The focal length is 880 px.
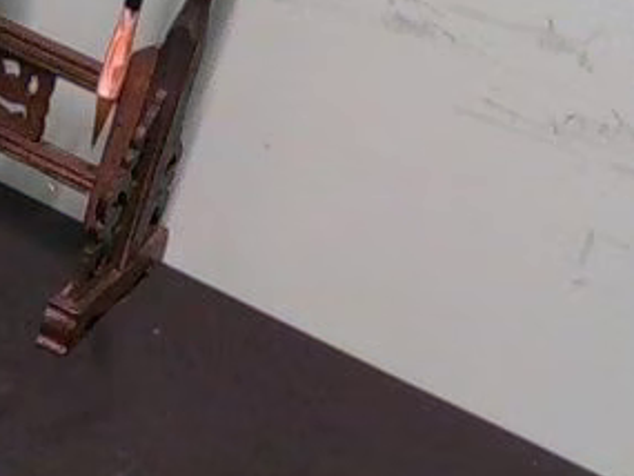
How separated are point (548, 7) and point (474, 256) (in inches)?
4.48

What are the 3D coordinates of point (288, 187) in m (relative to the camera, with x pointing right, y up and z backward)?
(-0.014, 0.024, -0.417)

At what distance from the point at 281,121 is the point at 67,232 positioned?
0.13 meters

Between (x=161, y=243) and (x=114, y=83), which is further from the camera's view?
(x=161, y=243)

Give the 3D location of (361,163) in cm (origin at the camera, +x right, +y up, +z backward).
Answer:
(2.0, 3.4, -40.2)

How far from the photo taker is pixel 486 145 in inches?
15.05

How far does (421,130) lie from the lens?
38.8 centimetres

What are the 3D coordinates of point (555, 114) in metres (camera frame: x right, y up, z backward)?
(0.100, 0.052, -0.369)

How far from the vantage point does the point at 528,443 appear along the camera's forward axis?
423 millimetres

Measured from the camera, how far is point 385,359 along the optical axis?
17.04 inches

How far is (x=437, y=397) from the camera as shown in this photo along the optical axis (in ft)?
1.41

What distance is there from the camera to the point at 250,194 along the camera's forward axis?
0.42 metres

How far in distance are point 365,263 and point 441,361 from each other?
0.06 m

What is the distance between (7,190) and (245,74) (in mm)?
149

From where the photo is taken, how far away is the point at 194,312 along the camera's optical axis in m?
0.42

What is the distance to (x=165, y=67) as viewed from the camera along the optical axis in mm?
350

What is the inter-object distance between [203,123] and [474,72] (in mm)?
130

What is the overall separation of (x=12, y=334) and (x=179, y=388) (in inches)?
2.84

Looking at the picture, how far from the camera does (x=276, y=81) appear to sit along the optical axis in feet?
1.31
